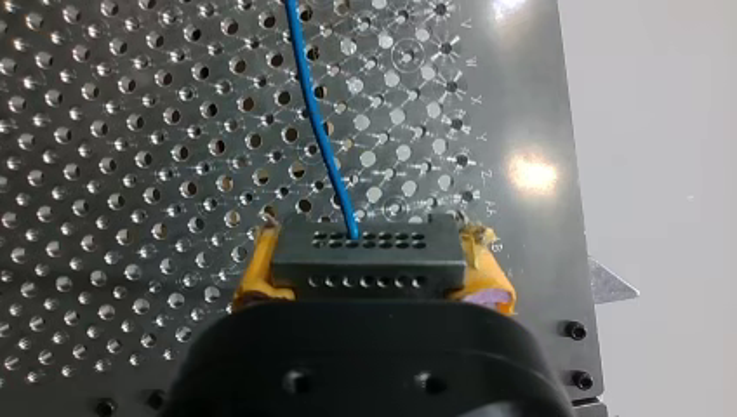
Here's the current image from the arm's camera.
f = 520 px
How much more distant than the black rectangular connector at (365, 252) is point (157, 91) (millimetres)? 171
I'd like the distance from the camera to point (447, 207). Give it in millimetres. 306
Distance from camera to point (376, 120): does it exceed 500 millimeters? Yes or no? no
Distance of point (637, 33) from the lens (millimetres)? 308
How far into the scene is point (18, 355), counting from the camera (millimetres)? 301
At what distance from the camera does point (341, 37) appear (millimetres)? 285
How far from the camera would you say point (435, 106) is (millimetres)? 293
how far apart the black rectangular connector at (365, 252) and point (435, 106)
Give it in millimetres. 196
